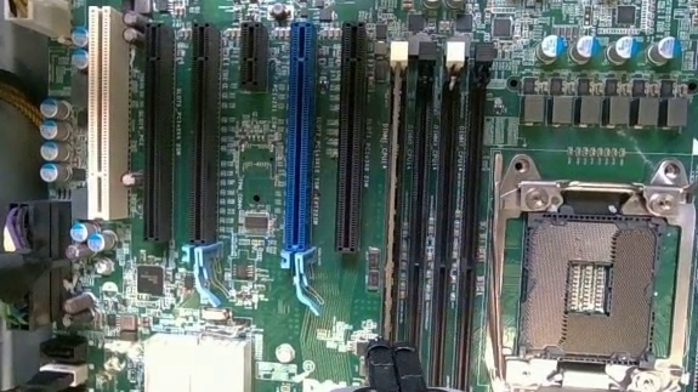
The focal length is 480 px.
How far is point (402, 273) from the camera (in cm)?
19.4
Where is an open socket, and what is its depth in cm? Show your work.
Position in the image: (592, 283)
Opposite edges: (587, 388), (594, 183)
Apparent size = sqrt((594 - 587)^2 + (388 - 183)^2) = 205 px
Real size ≈ 8.1 cm
Distance from the camera = focal length * real size / apparent size = 480 * 8.1 / 205 = 19.0 cm
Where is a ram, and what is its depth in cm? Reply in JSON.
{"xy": [393, 210], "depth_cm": 19.3}
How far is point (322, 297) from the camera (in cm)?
20.1
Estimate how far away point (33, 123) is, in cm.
20.6
